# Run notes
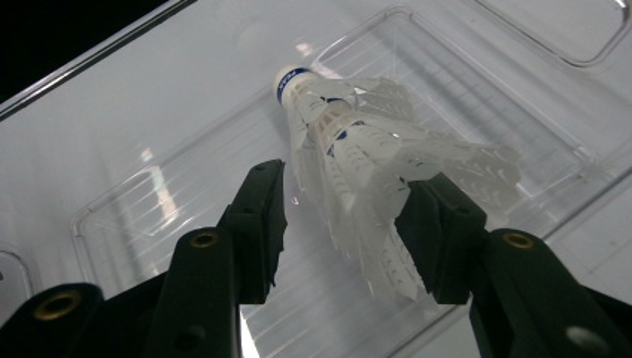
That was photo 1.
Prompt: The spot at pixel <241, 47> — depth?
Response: 23.1 centimetres

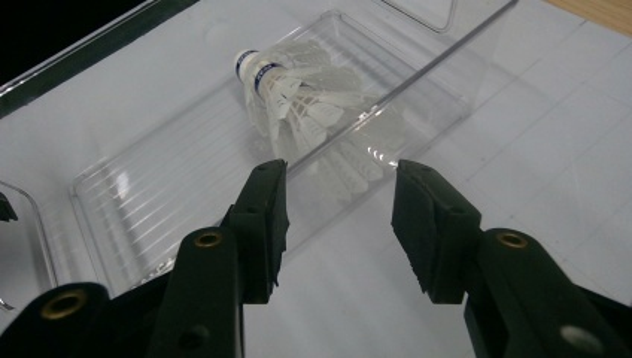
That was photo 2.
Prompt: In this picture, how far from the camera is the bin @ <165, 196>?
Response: 22.0 centimetres

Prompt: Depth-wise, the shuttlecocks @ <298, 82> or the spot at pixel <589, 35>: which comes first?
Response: The shuttlecocks @ <298, 82>

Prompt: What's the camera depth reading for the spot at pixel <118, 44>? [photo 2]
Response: 31.5 centimetres

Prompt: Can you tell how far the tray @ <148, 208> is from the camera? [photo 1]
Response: 19.2 centimetres

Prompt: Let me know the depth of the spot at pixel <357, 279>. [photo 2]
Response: 17.4 centimetres

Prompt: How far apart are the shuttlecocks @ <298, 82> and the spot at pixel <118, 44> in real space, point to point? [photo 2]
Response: 24.6 centimetres

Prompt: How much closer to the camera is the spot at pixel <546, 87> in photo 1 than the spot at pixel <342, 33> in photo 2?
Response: 8.7 centimetres

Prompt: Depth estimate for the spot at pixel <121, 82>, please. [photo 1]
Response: 24.0 centimetres

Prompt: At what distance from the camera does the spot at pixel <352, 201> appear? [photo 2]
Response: 19.4 centimetres

